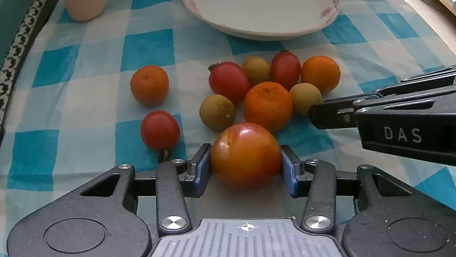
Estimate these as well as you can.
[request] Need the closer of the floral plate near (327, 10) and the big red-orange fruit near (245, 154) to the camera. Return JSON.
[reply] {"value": "big red-orange fruit"}
